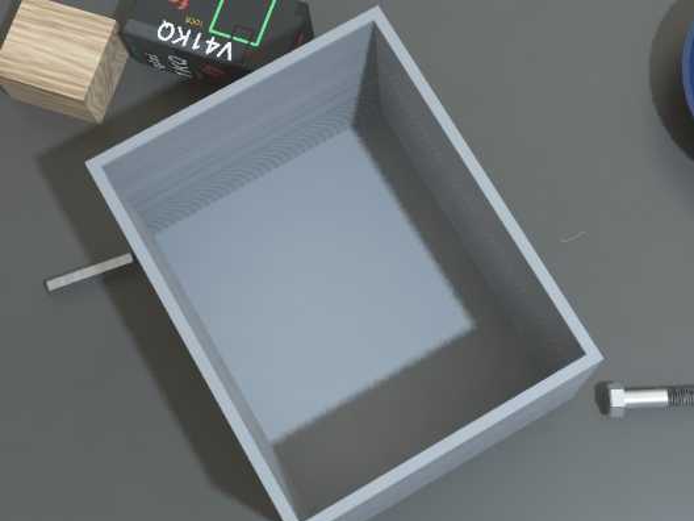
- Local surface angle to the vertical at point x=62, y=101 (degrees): 0
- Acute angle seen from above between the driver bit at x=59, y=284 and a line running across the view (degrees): 19
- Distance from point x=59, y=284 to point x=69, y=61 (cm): 9.7
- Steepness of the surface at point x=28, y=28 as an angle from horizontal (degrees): 0
